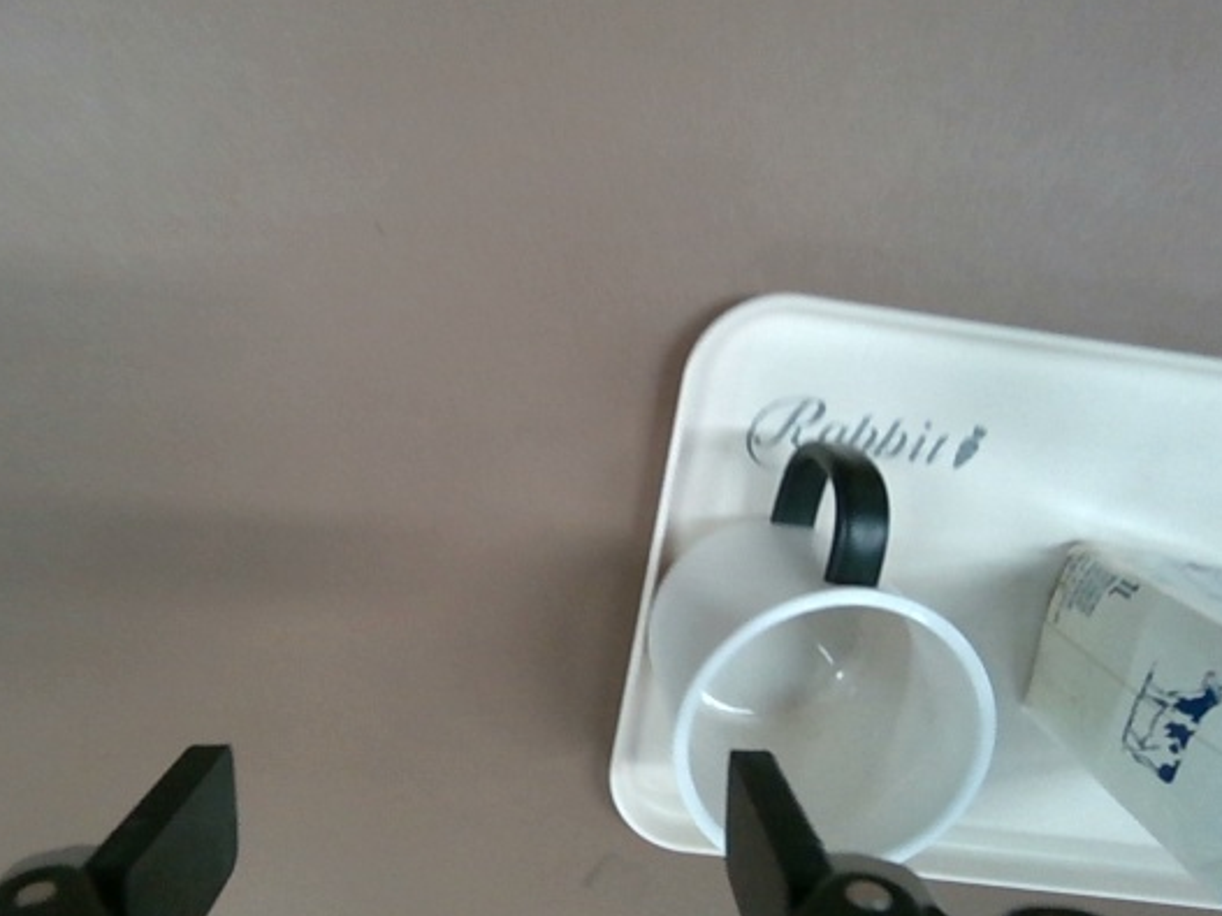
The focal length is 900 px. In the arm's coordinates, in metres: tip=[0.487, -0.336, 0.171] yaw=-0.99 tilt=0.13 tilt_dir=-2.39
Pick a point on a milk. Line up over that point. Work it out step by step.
Milk: at (1167, 710)
Where the gripper would land: (497, 531)
Gap right in the image ≈ 0.206 m
Gap up in the image ≈ -0.040 m
Image right, in the arm's axes = (cos(yaw), sin(yaw)) = (cos(-0.99), sin(-0.99)) = (0.549, -0.836)
Image up, in the arm's axes = (-sin(yaw), cos(yaw)) = (0.836, 0.549)
Move = gap right · image right + gap up · image up = 0.206 · (0.549, -0.836) + (-0.040) · (0.836, 0.549) = (0.080, -0.194) m
Goal = tip + move = (0.487, -0.336) + (0.080, -0.194) = (0.567, -0.530) m
Length of the move = √(0.080² + (-0.194)²) = 0.210 m
Lined up before moving (within 0.02 m)? 0.210 ≥ 0.02, so no
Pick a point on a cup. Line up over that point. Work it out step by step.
Cup: at (842, 699)
Where the gripper would land: (497, 531)
Gap right in the image ≈ 0.128 m
Gap up in the image ≈ -0.065 m
Image right, in the arm's axes = (cos(yaw), sin(yaw)) = (cos(-0.99), sin(-0.99)) = (0.549, -0.836)
Image up, in the arm's axes = (-sin(yaw), cos(yaw)) = (0.836, 0.549)
Move = gap right · image right + gap up · image up = 0.128 · (0.549, -0.836) + (-0.065) · (0.836, 0.549) = (0.016, -0.143) m
Goal = tip + move = (0.487, -0.336) + (0.016, -0.143) = (0.503, -0.479) m
Length of the move = √(0.016² + (-0.143)²) = 0.144 m
Lined up before moving (within 0.02 m)? 0.144 ≥ 0.02, so no
